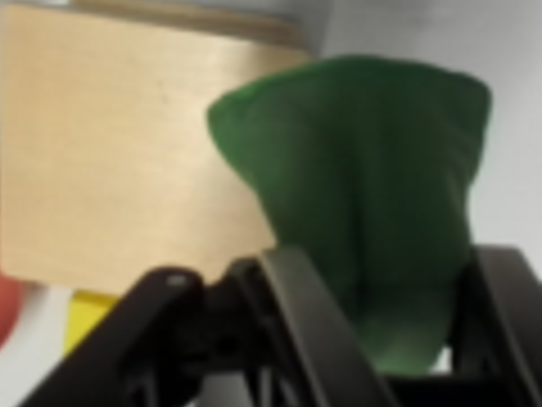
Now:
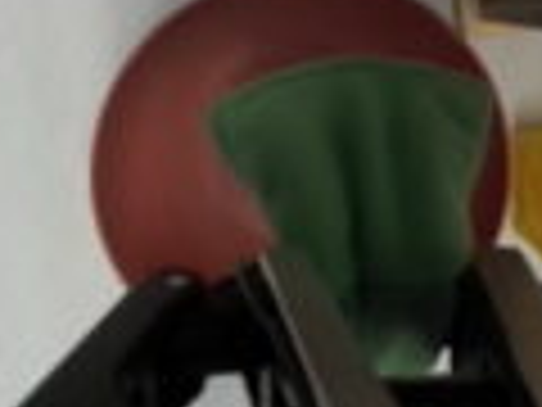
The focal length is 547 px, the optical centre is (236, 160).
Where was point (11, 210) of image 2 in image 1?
out of view
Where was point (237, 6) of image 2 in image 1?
out of view
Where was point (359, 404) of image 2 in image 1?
on the gripper
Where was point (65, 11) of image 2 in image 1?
out of view
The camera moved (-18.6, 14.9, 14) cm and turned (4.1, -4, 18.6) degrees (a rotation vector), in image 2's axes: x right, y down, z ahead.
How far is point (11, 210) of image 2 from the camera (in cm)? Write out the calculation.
In image 1: out of view, so can't triangulate
Depth by eye ≈ 29.6 cm
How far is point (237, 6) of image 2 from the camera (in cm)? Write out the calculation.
In image 1: out of view, so can't triangulate
Depth by eye ≈ 22.2 cm
